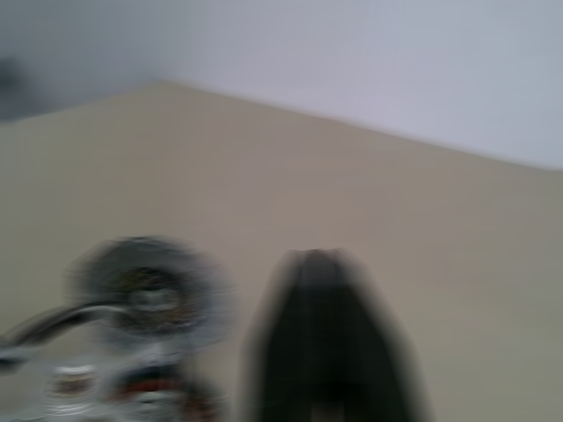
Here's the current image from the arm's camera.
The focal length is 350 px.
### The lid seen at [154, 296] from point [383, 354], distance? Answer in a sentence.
The lid seen at [154, 296] and point [383, 354] sit about 15.7 cm from each other.

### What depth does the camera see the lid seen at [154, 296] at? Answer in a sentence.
In camera coordinates, the lid seen at [154, 296] has a depth of 19.3 cm.

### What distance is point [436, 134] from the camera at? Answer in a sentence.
Point [436, 134] lies at roughly 53.6 cm from the camera.

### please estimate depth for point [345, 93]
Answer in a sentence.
In camera coordinates, point [345, 93] has a depth of 57.3 cm.

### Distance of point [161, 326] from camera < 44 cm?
yes

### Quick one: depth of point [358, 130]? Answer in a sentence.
Looking through the camera, point [358, 130] is about 60.7 cm away.

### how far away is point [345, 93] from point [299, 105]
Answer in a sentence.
The real-world distance between point [299, 105] and point [345, 93] is approximately 8.9 cm.

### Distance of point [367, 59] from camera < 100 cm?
yes

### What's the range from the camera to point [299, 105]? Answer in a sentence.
From where the picture was taken, point [299, 105] is about 62.4 cm away.

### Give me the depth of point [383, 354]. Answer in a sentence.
Relative to the camera, point [383, 354] sits at a depth of 6.5 cm.

